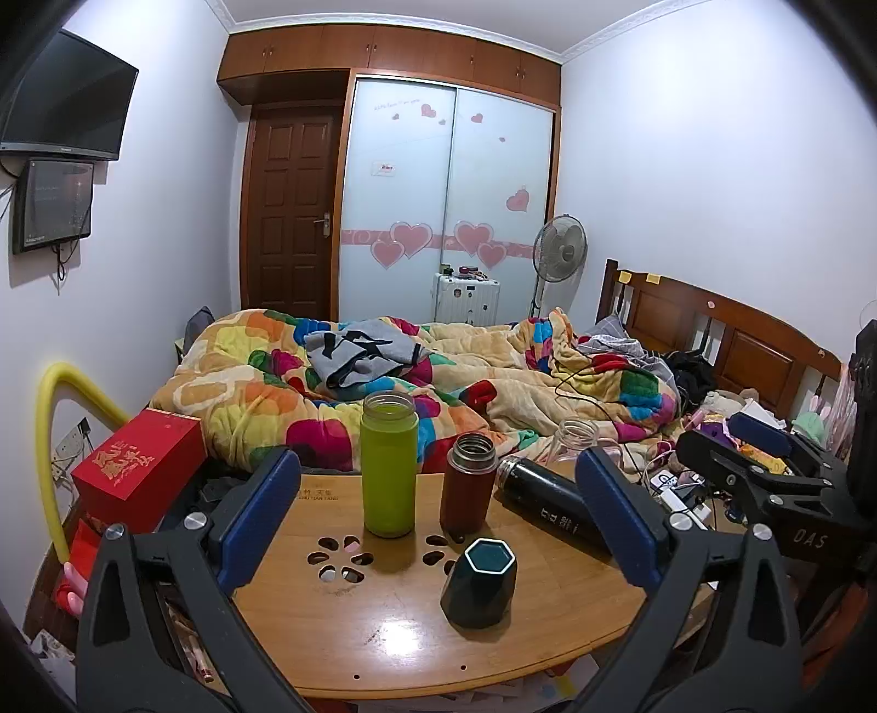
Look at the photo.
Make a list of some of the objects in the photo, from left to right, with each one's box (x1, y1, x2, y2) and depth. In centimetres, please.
1. colorful blanket: [151, 309, 675, 472], 66.8 cm
2. green bottle: [360, 392, 418, 537], 32.1 cm
3. brown bottle: [440, 432, 497, 536], 35.3 cm
4. dark green faceted cup: [440, 538, 517, 629], 24.4 cm
5. black thermos bottle: [497, 455, 608, 551], 39.3 cm
6. electric fan: [529, 214, 587, 317], 185.3 cm
7. clear glass jar: [536, 418, 599, 479], 44.3 cm

